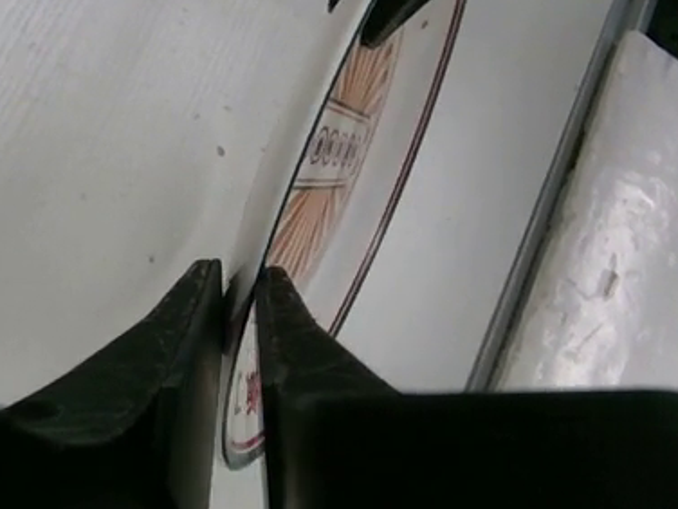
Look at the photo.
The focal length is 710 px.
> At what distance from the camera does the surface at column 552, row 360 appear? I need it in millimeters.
487 millimeters
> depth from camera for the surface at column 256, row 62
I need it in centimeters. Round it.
39 centimeters
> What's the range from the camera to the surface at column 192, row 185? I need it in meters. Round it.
0.37 meters
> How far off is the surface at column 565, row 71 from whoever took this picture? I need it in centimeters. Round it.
49 centimeters
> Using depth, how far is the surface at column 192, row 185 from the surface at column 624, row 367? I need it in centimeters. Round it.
33 centimeters
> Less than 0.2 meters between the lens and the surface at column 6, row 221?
no
